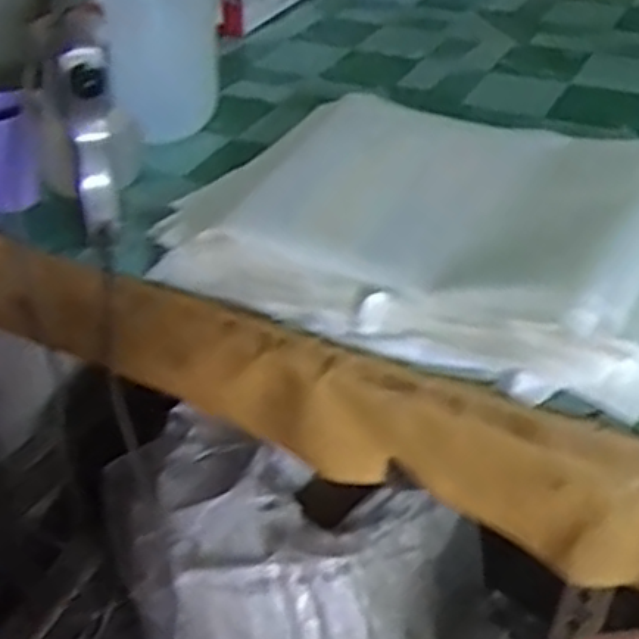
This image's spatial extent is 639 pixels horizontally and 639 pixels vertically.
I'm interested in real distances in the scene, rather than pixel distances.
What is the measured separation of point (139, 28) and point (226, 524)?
0.547m

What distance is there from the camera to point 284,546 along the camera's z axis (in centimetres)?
104.4

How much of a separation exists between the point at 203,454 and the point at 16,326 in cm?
28.0

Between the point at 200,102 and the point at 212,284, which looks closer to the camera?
the point at 212,284

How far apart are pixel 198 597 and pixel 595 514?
53.1 cm

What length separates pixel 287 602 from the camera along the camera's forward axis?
1.009 m

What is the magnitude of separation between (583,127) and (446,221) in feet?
1.003

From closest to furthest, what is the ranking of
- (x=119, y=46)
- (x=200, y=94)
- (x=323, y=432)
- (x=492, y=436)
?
(x=492, y=436), (x=323, y=432), (x=119, y=46), (x=200, y=94)

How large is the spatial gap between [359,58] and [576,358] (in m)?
0.656

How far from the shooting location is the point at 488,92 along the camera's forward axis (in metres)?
1.109

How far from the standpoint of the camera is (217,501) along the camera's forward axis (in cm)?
104.4

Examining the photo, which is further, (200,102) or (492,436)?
(200,102)

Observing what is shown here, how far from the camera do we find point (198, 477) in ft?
3.531

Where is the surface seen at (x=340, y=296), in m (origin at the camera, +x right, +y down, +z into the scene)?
(0.017, -0.018, 0.728)

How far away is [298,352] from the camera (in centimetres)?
71.9

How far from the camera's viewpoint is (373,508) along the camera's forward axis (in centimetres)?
104.7

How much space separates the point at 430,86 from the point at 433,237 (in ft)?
1.323

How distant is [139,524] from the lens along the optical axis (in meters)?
1.063

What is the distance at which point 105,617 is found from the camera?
1.383 meters

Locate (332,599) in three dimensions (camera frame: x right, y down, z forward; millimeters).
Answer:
(14, 313, 1017)

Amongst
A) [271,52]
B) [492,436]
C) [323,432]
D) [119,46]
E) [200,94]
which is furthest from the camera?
[271,52]

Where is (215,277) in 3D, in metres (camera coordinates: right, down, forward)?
(-0.088, -0.036, 0.764)

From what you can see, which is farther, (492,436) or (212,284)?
(212,284)
